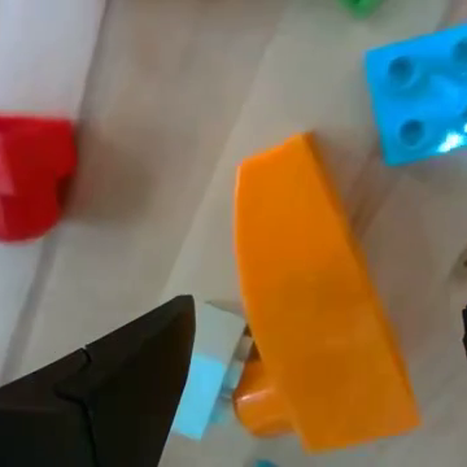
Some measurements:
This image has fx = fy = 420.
Which way, rightward or leftward in the camera's view, must the orange block at x=326, y=387 be slid to knock into the blue block at x=430, y=70?
rightward

To push the orange block at x=326, y=387 away from the blue block at x=430, y=70, which side of the orange block at x=326, y=387 does my hand go on, left or right, from the camera's view?
right

